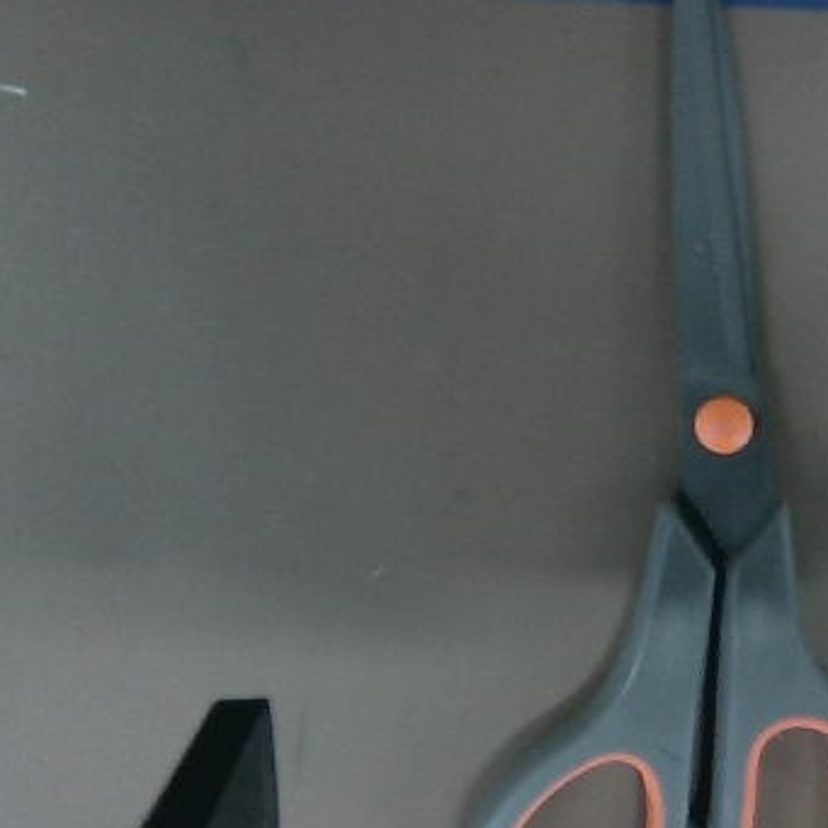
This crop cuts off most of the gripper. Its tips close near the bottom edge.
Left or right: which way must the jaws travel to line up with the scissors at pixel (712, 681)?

right

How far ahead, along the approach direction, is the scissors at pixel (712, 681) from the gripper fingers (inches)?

1.8 inches

